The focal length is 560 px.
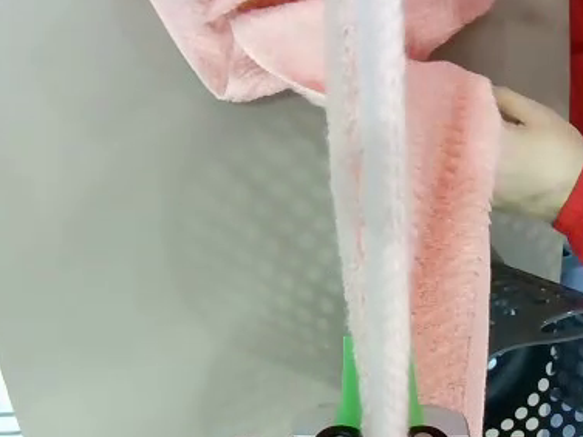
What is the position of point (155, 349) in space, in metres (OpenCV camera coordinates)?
(-0.132, 0.125, 0.520)

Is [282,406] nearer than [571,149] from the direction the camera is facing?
No

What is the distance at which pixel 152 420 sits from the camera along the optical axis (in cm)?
53.7

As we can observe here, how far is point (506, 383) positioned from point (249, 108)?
408mm

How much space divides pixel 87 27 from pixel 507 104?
0.353 metres

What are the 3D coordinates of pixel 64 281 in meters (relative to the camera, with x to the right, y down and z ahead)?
(-0.212, 0.057, 0.491)

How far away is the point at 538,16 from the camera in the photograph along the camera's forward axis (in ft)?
1.634

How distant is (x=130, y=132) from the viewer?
47.1 centimetres

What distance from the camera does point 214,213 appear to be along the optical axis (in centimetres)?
49.8

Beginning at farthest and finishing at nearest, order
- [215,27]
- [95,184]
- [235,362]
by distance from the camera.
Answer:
[235,362] > [95,184] > [215,27]

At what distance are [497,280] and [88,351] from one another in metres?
0.384

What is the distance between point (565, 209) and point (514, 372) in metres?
0.265

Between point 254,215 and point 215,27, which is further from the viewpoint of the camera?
point 254,215

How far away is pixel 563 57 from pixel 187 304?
0.448 m

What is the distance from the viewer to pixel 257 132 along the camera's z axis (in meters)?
0.487

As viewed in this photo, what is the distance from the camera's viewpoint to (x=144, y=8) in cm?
44.8

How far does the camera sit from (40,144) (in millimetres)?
460

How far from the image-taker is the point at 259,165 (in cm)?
49.5

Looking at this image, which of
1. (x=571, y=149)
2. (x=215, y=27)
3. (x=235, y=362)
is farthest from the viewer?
(x=235, y=362)

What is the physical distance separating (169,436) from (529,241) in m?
0.430

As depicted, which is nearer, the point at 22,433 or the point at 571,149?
the point at 571,149

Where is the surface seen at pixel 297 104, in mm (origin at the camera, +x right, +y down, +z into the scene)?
(4, -100, 484)

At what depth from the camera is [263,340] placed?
53.4 cm
